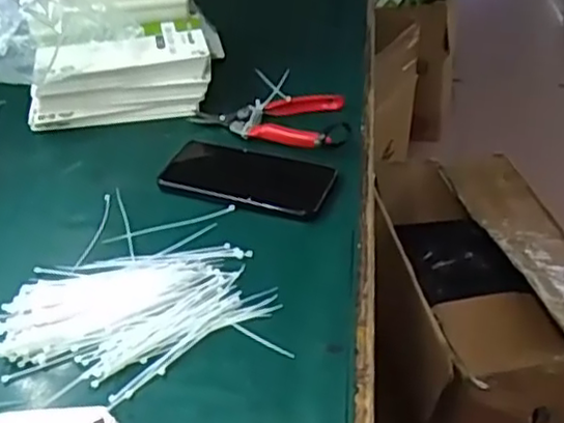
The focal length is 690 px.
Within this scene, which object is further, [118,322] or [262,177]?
[262,177]

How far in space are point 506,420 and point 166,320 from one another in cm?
77.5

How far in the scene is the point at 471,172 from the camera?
1400 millimetres

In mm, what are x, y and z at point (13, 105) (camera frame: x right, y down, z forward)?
(-296, -117, 761)

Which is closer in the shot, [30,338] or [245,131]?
[30,338]

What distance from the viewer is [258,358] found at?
0.483 metres

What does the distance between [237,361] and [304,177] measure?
20.7 centimetres

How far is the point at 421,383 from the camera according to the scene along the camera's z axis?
103.8 centimetres

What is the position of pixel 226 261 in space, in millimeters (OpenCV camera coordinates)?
(-45, 41, 556)

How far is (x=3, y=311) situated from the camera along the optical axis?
1.693ft

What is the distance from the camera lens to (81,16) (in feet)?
2.313

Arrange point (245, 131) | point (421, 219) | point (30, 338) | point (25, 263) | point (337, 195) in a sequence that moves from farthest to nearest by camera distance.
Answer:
point (421, 219) → point (245, 131) → point (337, 195) → point (25, 263) → point (30, 338)

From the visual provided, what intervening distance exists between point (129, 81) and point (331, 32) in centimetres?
50.4

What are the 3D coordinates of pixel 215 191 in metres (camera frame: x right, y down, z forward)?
(-0.060, -0.018, 0.618)

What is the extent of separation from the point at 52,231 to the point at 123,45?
8.89 inches

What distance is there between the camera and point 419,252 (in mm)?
1450

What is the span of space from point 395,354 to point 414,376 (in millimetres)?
43

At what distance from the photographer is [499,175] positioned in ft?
4.577

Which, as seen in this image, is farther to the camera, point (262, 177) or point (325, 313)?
point (262, 177)

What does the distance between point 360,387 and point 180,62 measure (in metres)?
0.394

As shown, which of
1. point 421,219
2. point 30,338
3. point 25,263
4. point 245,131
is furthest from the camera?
point 421,219

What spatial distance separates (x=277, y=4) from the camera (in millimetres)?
1101

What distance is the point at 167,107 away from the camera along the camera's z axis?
2.386ft
